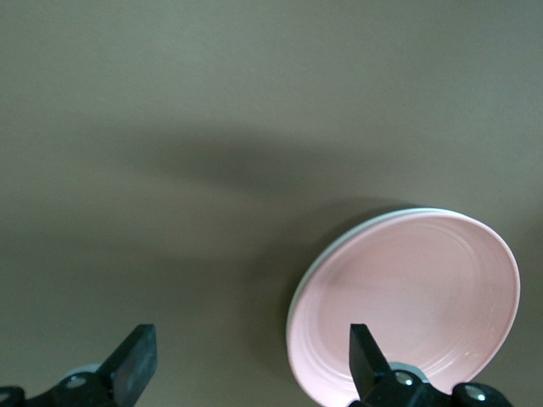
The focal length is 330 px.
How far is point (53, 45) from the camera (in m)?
0.20
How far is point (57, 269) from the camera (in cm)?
24.4
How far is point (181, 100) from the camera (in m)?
0.22
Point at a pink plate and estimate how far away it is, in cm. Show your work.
Pixel: (417, 298)
Endpoints: (287, 319), (520, 289)
Span in pixels = √((520 − 287)² + (319 − 289)²) = 235 px
Actual span ≈ 20.1 cm
Depth = focal length × actual span / span in pixels = 330 × 20.1 / 235 = 28.2 cm
